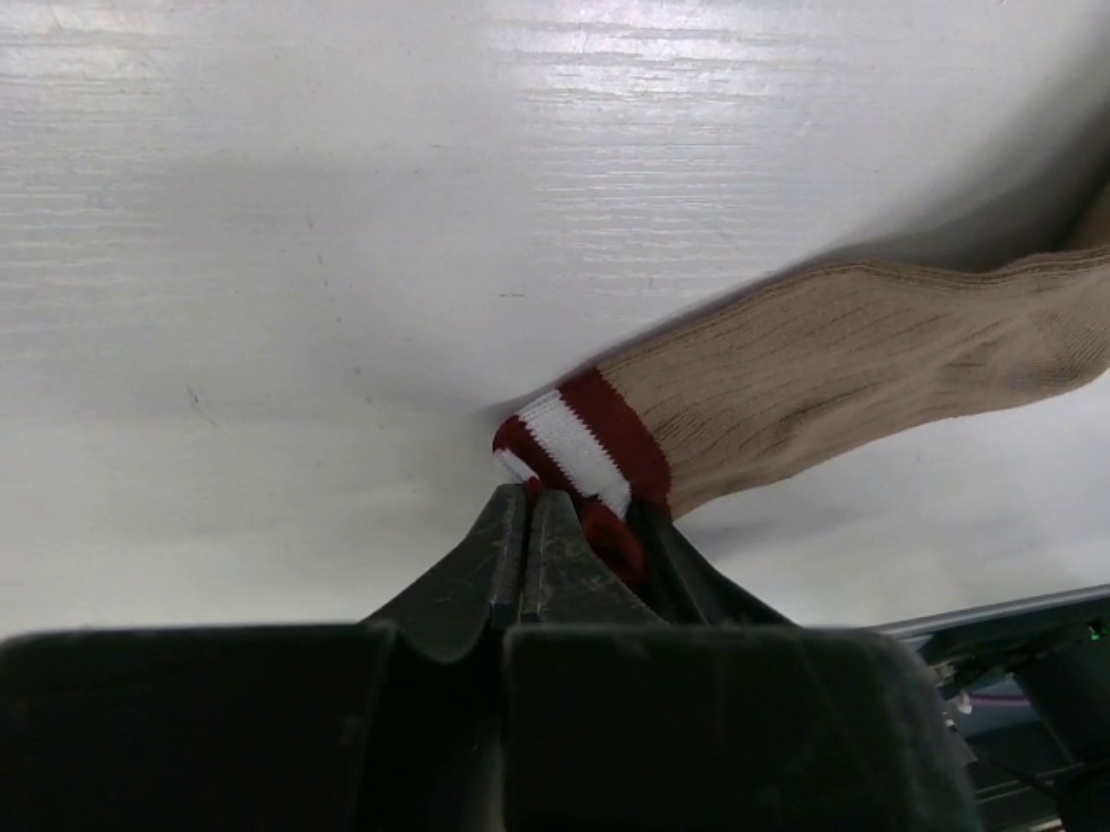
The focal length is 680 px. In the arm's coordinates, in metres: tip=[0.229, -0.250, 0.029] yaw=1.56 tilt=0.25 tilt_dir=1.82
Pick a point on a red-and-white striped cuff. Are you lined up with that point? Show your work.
Red-and-white striped cuff: pixel (580, 441)
Going straight down, the gripper lands at: (525, 469)
Gap right in the picture ≈ 0.013 m
Gap up in the picture ≈ 0.006 m
Picture right, in the arm's axes = (cos(yaw), sin(yaw)) = (cos(1.56), sin(1.56)) = (0.011, 1.000)
Picture up, in the arm's axes = (-sin(yaw), cos(yaw)) = (-1.000, 0.011)
Move = gap right * picture right + gap up * picture up = 0.013 * (0.011, 1.000) + 0.006 * (-1.000, 0.011) = (-0.006, 0.013) m
New position = tip + move = (0.229, -0.250) + (-0.006, 0.013) = (0.223, -0.237) m
Length of the move = sqrt((-0.006)^2 + 0.013^2) = 0.014 m
Lined up (within 0.02 m)? 0.014 < 0.02, so yes
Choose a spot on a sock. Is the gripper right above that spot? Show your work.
Sock: pixel (829, 359)
Going straight down, the gripper lands at: (525, 469)
Gap right in the picture ≈ 0.071 m
Gap up in the picture ≈ 0.019 m
Picture right, in the arm's axes = (cos(yaw), sin(yaw)) = (cos(1.56), sin(1.56)) = (0.011, 1.000)
Picture up, in the arm's axes = (-sin(yaw), cos(yaw)) = (-1.000, 0.011)
Move = gap right * picture right + gap up * picture up = 0.071 * (0.011, 1.000) + 0.019 * (-1.000, 0.011) = (-0.018, 0.071) m
New position = tip + move = (0.229, -0.250) + (-0.018, 0.071) = (0.211, -0.179) m
Length of the move = sqrt((-0.018)^2 + 0.071^2) = 0.073 m
Lined up (within 0.02 m)? 0.073 >= 0.02, so no
